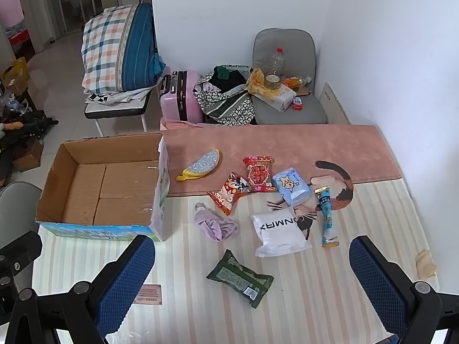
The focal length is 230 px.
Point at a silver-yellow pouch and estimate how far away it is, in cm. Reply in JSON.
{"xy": [200, 164], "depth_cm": 61.3}
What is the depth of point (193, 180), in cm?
61.1
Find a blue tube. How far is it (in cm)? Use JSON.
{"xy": [326, 217], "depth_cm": 56.7}
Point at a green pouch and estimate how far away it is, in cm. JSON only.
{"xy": [240, 278], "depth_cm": 45.7}
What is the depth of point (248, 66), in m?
1.351
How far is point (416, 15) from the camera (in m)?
0.476
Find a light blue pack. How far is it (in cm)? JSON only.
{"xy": [291, 187], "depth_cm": 59.4}
